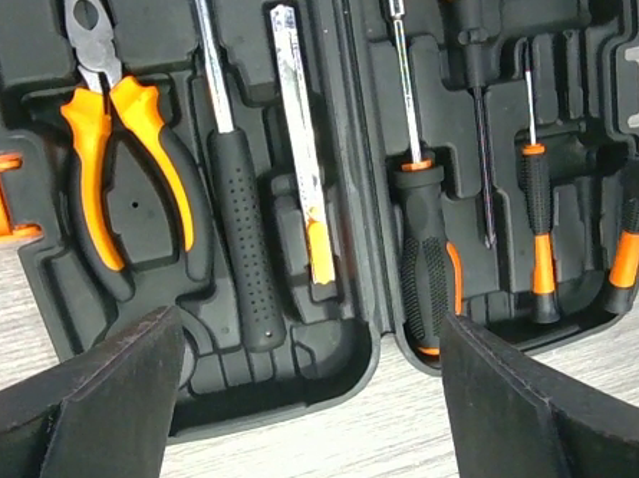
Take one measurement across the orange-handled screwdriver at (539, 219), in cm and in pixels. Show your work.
Real span ~ 14.4 cm
Edges: (527, 43), (547, 324)
Apparent span = sqrt((547 - 527)**2 + (324 - 43)**2) = 282 px
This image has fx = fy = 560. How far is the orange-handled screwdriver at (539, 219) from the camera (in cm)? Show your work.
Distance = focal length * real span / apparent span = 560 * 14.4 / 282 = 28.6 cm
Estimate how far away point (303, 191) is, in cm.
25.8
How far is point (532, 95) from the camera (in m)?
0.28
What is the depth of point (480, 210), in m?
0.29
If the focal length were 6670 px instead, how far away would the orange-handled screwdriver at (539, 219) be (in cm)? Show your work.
Distance = focal length * real span / apparent span = 6670 * 14.4 / 282 = 340.6 cm
